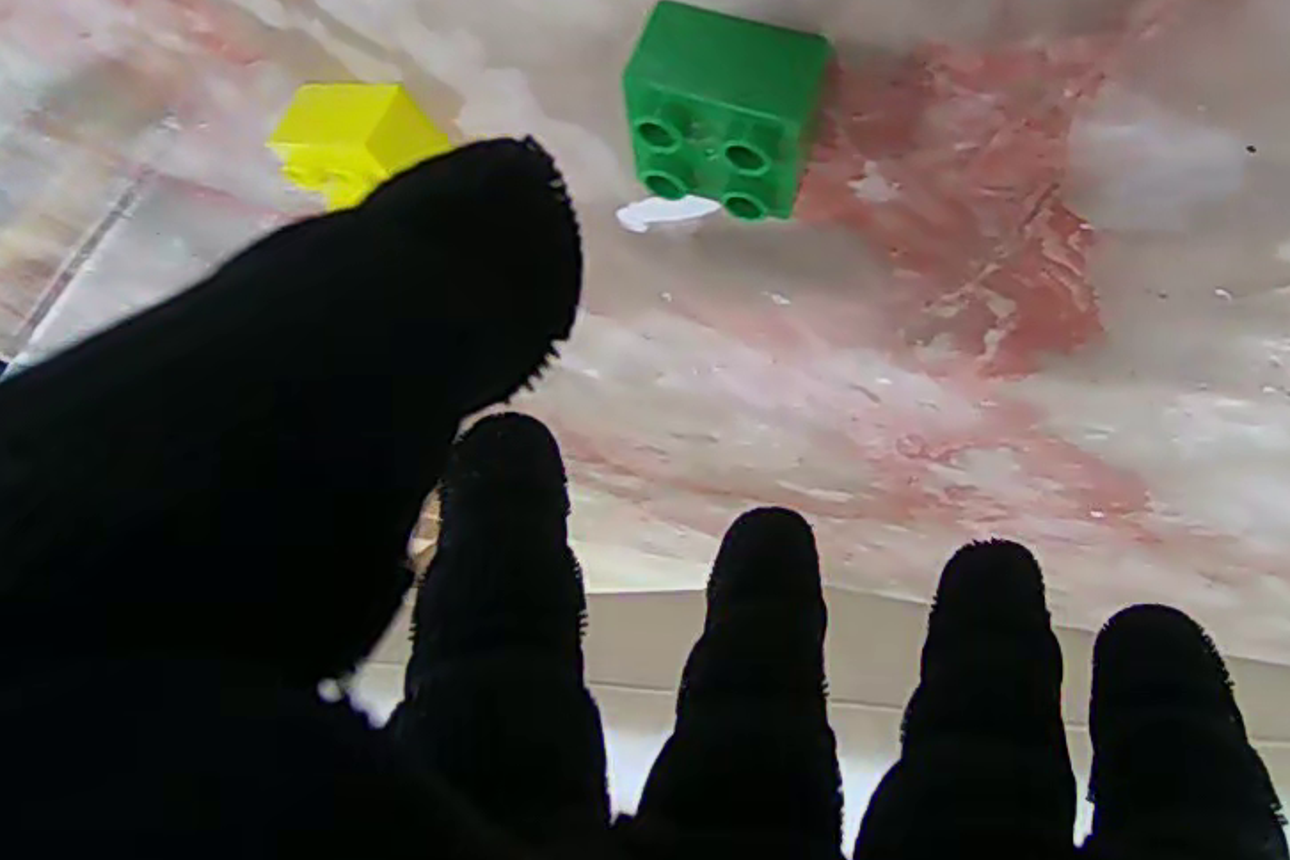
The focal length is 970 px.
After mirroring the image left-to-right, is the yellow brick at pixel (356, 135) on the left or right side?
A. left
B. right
B.
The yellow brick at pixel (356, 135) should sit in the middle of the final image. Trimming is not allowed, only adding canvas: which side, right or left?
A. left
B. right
A.
